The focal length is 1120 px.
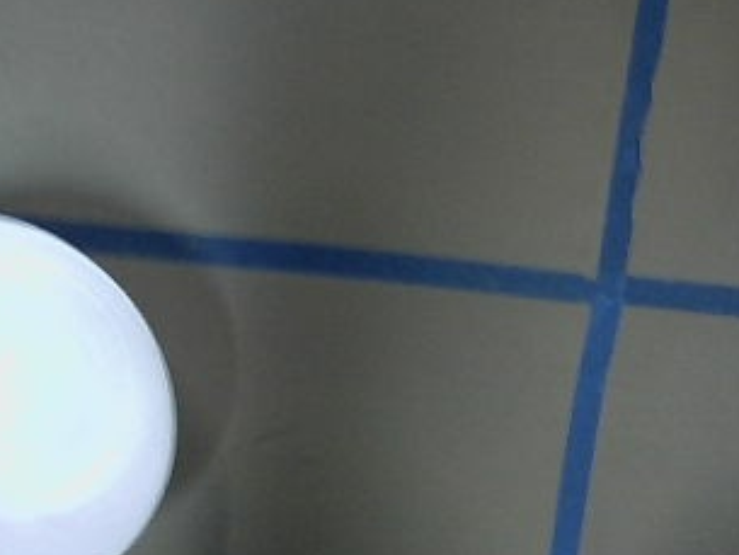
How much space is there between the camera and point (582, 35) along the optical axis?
0.44 meters

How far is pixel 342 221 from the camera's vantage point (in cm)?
43.6

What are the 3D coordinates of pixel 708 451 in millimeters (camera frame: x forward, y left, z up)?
(459, -136, -70)

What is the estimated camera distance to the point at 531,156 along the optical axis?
0.44 meters

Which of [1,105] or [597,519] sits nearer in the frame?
[1,105]

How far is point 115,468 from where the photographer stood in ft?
1.41

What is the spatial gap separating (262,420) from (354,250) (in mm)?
76

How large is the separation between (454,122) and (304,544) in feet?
0.58

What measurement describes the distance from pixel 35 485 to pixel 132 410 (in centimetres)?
4.8

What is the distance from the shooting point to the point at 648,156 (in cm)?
44.6

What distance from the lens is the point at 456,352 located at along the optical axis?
44.4 centimetres

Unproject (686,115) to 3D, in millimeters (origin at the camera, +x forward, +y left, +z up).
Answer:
(446, -122, 62)

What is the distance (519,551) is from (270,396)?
0.392 ft

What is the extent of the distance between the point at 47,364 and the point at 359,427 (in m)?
0.12

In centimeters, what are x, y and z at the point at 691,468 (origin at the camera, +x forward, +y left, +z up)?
(45.9, -12.9, -7.7)

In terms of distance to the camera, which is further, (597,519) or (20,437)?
(597,519)

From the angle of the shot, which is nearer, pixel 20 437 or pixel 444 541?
pixel 20 437

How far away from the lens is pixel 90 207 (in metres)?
0.43

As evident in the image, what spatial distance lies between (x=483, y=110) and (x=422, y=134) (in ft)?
0.08

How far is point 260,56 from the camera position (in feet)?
1.40

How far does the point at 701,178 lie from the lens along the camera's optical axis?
0.45 metres
